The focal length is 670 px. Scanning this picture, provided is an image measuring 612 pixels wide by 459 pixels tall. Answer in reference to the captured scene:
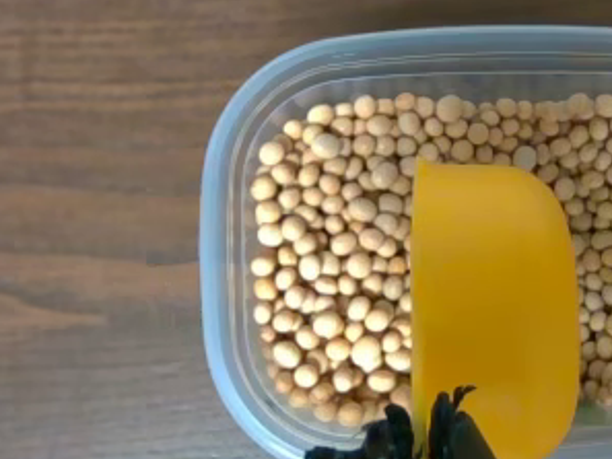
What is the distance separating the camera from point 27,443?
249 mm

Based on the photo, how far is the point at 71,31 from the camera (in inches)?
10.43

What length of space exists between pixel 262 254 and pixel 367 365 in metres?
0.042

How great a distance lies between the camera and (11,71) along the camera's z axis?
0.266 meters

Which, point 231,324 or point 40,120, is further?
point 40,120

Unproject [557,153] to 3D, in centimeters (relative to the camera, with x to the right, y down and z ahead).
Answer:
(7.7, -2.3, 19.5)

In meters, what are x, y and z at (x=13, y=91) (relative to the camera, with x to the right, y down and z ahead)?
(-0.106, -0.051, 0.265)

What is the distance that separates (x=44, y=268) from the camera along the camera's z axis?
25.6cm

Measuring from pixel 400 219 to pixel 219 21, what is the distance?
11.6 cm

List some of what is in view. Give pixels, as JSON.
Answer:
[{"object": "yellow scoop", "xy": [495, 299]}, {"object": "clear tub", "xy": [223, 280]}]

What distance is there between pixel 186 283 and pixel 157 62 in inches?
3.27

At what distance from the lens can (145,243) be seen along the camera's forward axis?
0.829ft

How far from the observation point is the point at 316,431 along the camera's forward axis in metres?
0.175

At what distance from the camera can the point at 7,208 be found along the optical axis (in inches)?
10.23

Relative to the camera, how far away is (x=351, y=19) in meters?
0.254

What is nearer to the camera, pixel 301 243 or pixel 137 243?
pixel 301 243

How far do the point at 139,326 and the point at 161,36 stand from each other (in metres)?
0.108
